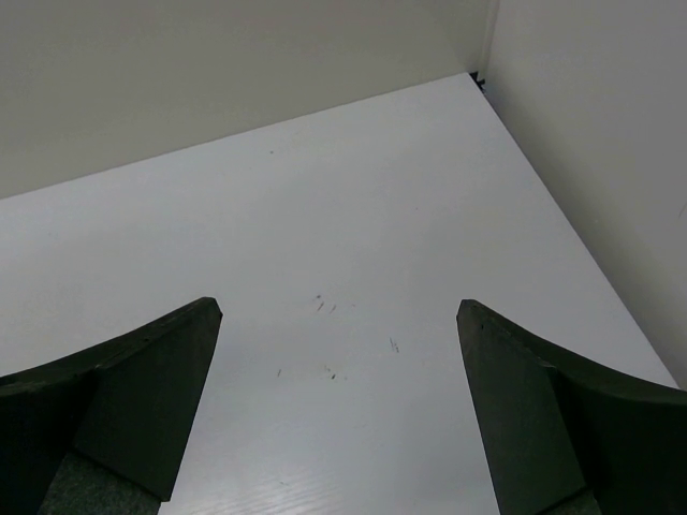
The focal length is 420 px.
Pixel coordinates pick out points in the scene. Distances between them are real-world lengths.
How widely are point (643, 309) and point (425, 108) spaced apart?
0.361 meters

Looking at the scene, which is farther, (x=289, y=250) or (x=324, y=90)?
(x=324, y=90)

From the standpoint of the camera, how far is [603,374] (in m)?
0.082

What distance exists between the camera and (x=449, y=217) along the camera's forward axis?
492 mm

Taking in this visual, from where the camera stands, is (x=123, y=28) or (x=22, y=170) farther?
(x=22, y=170)

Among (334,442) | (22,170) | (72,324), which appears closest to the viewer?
(334,442)

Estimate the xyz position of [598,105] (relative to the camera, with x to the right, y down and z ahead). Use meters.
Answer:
(0.245, -0.149, 0.416)

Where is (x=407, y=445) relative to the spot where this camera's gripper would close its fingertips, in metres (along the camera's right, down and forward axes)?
(0.054, 0.152, 0.226)

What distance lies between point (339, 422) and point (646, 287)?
33.2cm

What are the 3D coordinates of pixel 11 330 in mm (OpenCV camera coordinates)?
(-389, 87, 474)

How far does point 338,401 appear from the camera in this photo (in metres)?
0.400

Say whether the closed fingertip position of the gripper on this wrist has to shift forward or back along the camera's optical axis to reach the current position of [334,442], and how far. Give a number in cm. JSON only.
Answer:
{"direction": "forward", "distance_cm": 23.3}

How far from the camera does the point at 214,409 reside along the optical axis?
1.336 feet

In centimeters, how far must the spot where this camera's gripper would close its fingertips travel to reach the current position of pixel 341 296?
30.7

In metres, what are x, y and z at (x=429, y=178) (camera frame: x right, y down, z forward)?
(0.095, -0.094, 0.523)

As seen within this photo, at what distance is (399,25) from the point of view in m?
0.519

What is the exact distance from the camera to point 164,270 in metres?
0.494

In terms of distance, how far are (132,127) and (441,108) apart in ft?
1.348

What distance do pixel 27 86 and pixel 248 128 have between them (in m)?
0.249

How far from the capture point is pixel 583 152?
1.506ft

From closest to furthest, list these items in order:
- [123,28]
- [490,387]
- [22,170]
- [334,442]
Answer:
[490,387], [334,442], [123,28], [22,170]

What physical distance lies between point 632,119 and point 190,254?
1.573 ft

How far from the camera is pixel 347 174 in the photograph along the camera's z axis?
53.9cm

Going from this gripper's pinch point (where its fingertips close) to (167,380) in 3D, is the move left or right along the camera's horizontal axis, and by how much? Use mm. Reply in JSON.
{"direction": "left", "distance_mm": 43}

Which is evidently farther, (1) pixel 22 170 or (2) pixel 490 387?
(1) pixel 22 170

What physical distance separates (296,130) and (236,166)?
0.098 metres

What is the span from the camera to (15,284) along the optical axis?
50.5 centimetres
